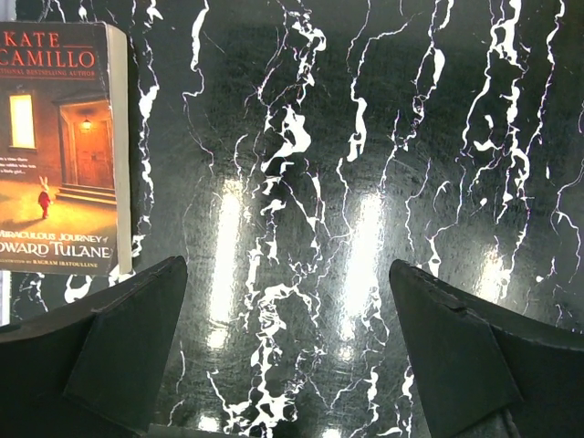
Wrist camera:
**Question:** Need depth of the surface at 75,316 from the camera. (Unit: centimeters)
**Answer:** Close to 8.3 centimeters.

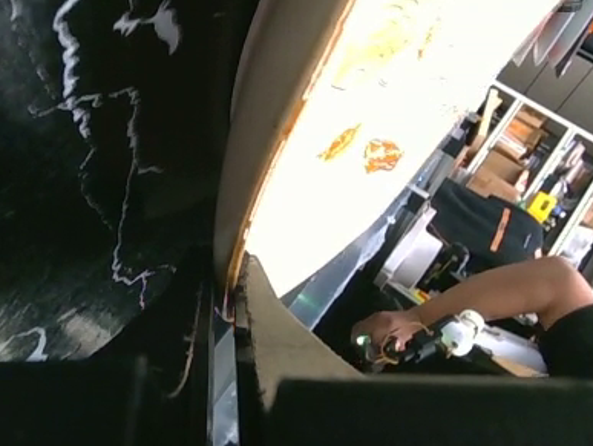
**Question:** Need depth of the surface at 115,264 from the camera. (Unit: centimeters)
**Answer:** Close to 13.1 centimeters.

